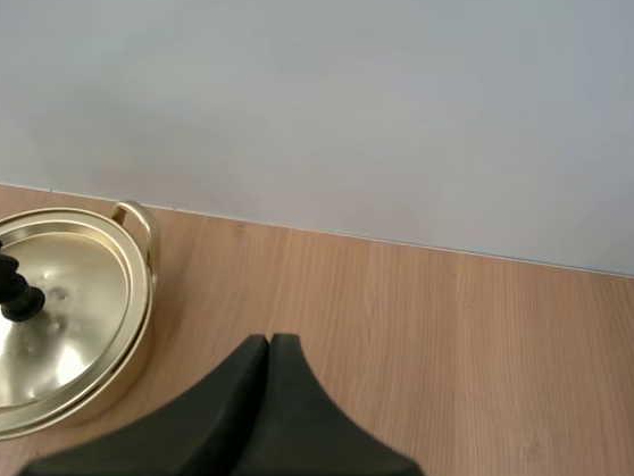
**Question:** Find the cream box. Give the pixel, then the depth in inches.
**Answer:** The camera can't see the cream box from here.

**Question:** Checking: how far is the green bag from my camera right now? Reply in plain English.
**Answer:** I don't see any green bag in this image.

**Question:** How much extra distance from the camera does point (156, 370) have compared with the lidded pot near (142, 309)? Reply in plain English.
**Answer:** It's 2.0 inches farther away.

